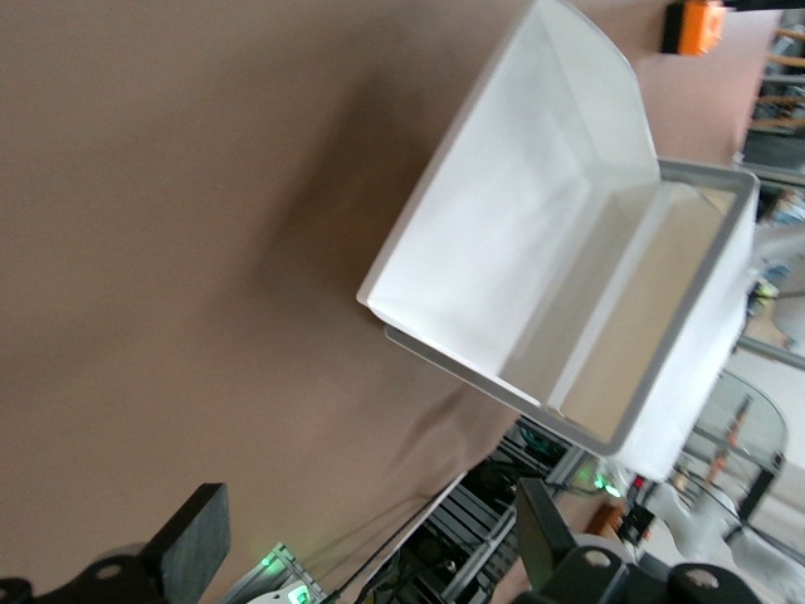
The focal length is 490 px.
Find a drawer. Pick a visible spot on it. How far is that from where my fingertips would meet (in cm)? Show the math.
Where the fingertips would meet: at (375, 491), depth ~ 16.4 cm
Drawer: at (527, 238), depth ~ 46.3 cm
Ahead = object depth - fingertip depth = 46.3 - 16.4 = 29.9 cm
Right of the fingertips ~ 12.5 cm
Down from the fingertips ~ -12.8 cm
Straight-line distance = sqrt(ahead**2 + right**2 + down**2) = sqrt(29.9**2 + 12.5**2 + (-12.8)**2) = 34.8 cm
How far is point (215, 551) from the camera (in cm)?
14.0
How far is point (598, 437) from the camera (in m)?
0.42
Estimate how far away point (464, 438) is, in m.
0.85
